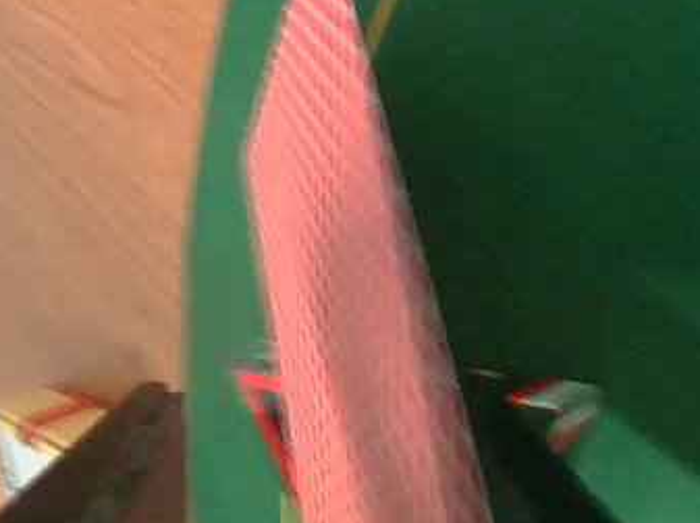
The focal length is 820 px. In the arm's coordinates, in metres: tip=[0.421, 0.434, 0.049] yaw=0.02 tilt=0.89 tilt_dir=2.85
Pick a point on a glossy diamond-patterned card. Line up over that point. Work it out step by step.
Glossy diamond-patterned card: at (393, 505)
Where the gripper would land: (354, 416)
Gap right in the picture ≈ 0.010 m
Gap up in the picture ≈ -0.005 m
Picture right, in the arm's axes = (cos(yaw), sin(yaw)) = (cos(0.02), sin(0.02)) = (1.000, 0.020)
Picture up, in the arm's axes = (-sin(yaw), cos(yaw)) = (-0.020, 1.000)
Move = gap right · picture right + gap up · picture up = 0.010 · (1.000, 0.020) + (-0.005) · (-0.020, 1.000) = (0.010, -0.005) m
Target = tip + move = (0.421, 0.434) + (0.010, -0.005) = (0.431, 0.429) m
Distance to move = √(0.010² + (-0.005)²) = 0.011 m
Already lined up (within 0.02 m)? 0.011 < 0.02, so yes
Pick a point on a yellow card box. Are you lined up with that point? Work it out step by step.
Yellow card box: at (34, 424)
Where the gripper would land: (354, 416)
Gap right in the picture ≈ -0.127 m
Gap up in the picture ≈ -0.063 m
Picture right, in the arm's axes = (cos(yaw), sin(yaw)) = (cos(0.02), sin(0.02)) = (1.000, 0.020)
Picture up, in the arm's axes = (-sin(yaw), cos(yaw)) = (-0.020, 1.000)
Move = gap right · picture right + gap up · picture up = -0.127 · (1.000, 0.020) + (-0.063) · (-0.020, 1.000) = (-0.126, -0.066) m
Target = tip + move = (0.421, 0.434) + (-0.126, -0.066) = (0.295, 0.368) m
Distance to move = √((-0.126)² + (-0.066)²) = 0.142 m
Lined up (within 0.02 m)? 0.142 ≥ 0.02, so no
